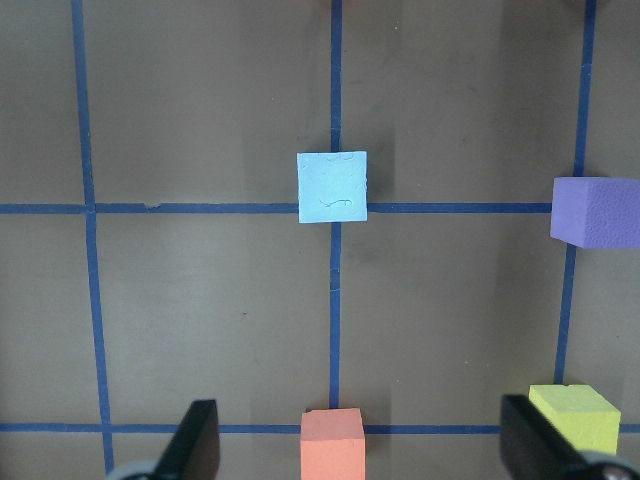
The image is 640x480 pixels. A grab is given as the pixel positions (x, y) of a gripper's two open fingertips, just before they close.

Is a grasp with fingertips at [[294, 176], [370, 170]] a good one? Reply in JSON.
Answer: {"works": true}

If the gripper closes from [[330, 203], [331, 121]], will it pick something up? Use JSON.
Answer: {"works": false, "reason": "finger_hits_object"}

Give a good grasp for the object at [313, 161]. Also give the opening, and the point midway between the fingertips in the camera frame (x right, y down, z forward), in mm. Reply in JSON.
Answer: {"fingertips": [[289, 186], [374, 184]], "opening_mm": 78, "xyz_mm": [9, -50, 427]}

